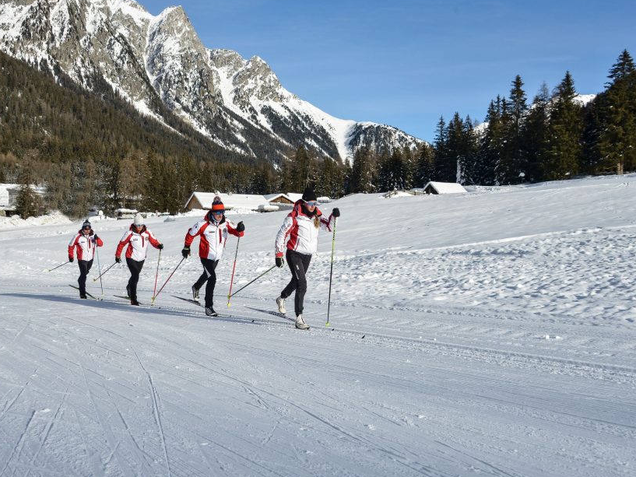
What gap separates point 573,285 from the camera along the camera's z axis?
1013 cm

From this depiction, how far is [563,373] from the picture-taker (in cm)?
489

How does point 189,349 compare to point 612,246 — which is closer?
point 189,349

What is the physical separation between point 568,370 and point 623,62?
2392 inches

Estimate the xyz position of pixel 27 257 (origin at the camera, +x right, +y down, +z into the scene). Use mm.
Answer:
(-16485, 1063, 26618)

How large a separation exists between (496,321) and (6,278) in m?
19.2

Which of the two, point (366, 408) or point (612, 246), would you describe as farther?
point (612, 246)

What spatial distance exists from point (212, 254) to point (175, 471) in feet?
21.7

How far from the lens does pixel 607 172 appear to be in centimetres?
4839

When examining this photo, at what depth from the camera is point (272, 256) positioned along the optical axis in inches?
788

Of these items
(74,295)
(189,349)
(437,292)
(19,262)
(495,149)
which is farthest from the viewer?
(495,149)

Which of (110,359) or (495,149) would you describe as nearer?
(110,359)

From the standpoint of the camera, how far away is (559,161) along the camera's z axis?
171 ft

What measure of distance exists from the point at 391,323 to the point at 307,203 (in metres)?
2.39

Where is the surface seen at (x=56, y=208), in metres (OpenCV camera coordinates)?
(-40.97, -4.62, 73.45)

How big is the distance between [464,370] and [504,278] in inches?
283

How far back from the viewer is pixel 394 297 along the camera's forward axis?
1088 cm

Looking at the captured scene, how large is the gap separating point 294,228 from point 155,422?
15.3 feet

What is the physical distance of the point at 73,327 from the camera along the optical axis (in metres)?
7.50

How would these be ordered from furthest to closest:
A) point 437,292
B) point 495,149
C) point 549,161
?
point 495,149, point 549,161, point 437,292

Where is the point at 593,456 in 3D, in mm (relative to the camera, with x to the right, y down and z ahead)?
(1694, 1341, 3043)

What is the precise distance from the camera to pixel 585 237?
607 inches

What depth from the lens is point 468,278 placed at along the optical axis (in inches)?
474
